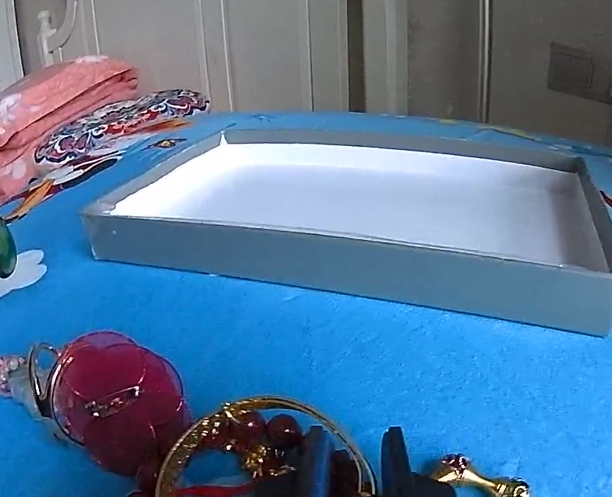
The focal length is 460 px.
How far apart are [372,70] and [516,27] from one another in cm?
28.0

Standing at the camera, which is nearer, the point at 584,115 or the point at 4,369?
the point at 4,369

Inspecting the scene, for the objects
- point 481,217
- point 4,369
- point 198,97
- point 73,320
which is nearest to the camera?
point 4,369

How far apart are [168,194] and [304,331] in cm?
18.7

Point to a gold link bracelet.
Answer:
[486, 487]

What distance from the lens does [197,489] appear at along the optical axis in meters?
0.126

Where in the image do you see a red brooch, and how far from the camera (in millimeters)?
(120, 398), 135 millimeters

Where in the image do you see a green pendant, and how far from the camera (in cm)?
[2,252], 19.4 cm

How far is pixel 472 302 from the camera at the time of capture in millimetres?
188

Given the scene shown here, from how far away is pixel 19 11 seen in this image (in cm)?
172.9

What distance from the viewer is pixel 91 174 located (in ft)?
1.500

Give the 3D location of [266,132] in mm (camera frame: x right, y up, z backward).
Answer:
(-35, 100, -384)

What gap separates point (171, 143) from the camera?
1.641 ft

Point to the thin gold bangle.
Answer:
(194,439)

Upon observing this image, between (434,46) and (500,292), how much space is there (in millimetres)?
757

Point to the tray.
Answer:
[348,267]

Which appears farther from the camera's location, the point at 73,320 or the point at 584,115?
the point at 584,115

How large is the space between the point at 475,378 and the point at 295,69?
2.990ft

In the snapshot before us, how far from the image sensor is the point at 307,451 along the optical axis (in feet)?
0.328

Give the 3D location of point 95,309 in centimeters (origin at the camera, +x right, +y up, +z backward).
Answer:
(-11.4, -2.9, -22.9)

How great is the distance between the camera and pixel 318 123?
19.78 inches

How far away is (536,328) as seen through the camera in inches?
7.14
